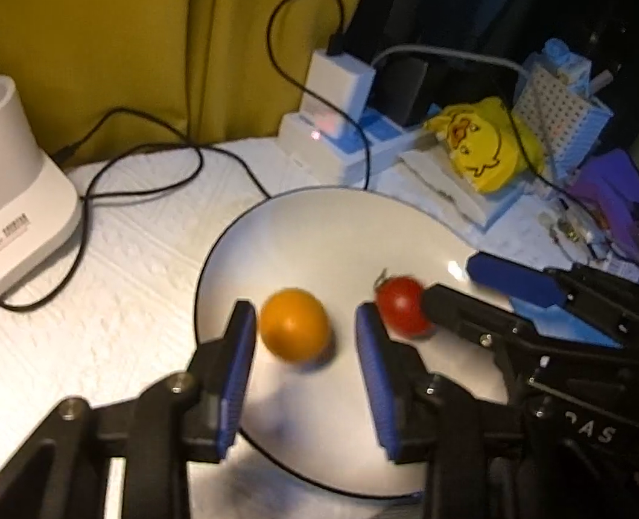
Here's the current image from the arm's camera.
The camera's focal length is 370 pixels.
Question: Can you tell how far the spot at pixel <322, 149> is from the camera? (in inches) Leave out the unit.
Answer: 10.5

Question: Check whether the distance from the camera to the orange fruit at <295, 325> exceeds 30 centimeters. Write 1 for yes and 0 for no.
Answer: 0

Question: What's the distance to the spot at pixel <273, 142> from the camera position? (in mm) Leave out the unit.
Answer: 293

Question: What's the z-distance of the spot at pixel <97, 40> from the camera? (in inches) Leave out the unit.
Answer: 6.2

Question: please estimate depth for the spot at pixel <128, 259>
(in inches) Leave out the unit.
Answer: 7.4

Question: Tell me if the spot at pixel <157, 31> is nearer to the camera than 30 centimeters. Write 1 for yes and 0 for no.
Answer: 1

